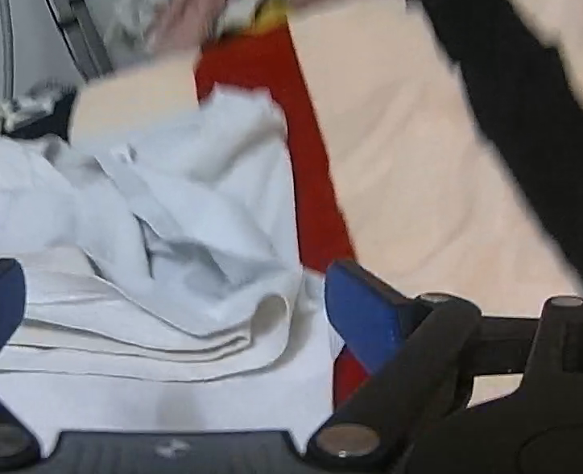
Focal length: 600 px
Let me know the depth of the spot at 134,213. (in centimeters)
33.1 cm
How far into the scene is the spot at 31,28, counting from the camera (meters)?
1.415 m
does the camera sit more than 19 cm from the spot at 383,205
yes
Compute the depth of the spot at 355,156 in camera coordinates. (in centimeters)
39.4 cm
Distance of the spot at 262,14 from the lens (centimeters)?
104.8 cm
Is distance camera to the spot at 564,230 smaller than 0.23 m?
no
